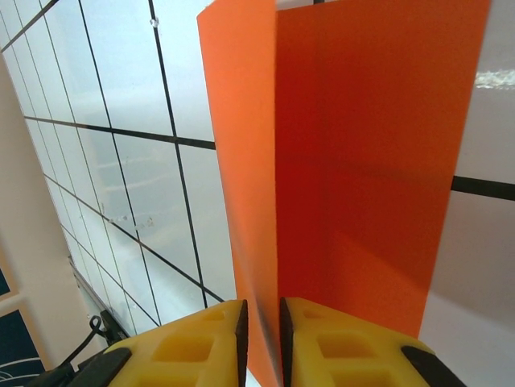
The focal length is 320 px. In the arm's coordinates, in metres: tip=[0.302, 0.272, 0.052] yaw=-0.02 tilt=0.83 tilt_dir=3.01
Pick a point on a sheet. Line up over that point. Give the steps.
Sheet: at (362, 161)
Going straight down, the gripper lands at: (336, 265)
Gap right in the image: about 0.007 m
Gap up in the image: about 0.040 m
Image right, in the arm's axes = (cos(yaw), sin(yaw)) = (cos(-0.02), sin(-0.02)) = (1.000, -0.020)
Image up, in the arm's axes = (-sin(yaw), cos(yaw)) = (0.020, 1.000)
Move = gap right * image right + gap up * image up = 0.007 * (1.000, -0.020) + 0.040 * (0.020, 1.000) = (0.008, 0.040) m
New position = tip + move = (0.302, 0.272) + (0.008, 0.040) = (0.310, 0.312) m
Distance to move = sqrt(0.008^2 + 0.040^2) = 0.041 m
Already lined up (within 0.02 m)? 0.041 >= 0.02, so no
